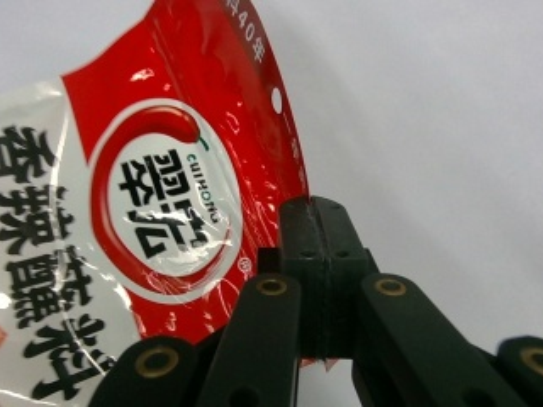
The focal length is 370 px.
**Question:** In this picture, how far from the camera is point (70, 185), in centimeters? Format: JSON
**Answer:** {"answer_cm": 15.3}

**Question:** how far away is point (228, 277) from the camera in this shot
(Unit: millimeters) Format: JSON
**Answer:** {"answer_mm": 143}

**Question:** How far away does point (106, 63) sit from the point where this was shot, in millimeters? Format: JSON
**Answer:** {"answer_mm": 174}

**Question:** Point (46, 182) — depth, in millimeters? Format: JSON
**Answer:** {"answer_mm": 153}

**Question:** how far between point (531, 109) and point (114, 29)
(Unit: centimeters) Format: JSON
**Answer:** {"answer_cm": 21.4}

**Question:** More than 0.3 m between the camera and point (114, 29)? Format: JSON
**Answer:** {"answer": false}

